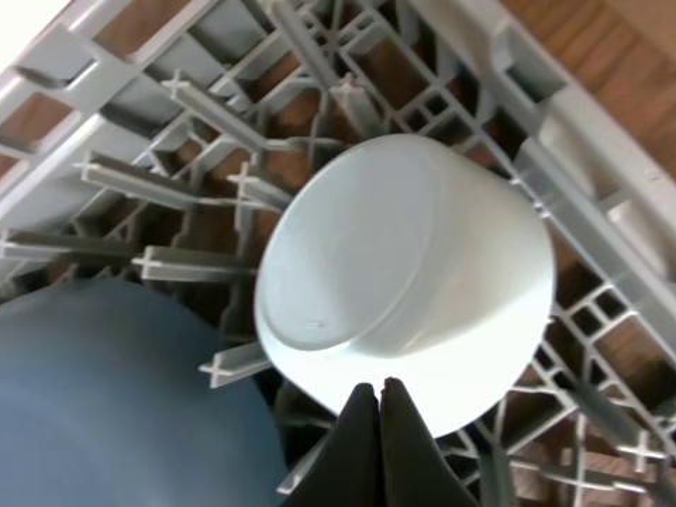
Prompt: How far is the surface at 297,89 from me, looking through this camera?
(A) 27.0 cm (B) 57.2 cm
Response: A

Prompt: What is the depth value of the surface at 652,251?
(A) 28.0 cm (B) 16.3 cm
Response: B

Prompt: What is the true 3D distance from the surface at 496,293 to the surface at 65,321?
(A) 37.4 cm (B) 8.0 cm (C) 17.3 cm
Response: C

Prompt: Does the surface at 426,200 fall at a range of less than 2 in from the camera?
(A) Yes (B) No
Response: B

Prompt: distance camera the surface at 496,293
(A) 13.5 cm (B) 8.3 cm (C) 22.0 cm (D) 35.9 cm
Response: A

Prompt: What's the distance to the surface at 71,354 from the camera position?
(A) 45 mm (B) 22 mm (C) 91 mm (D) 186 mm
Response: D

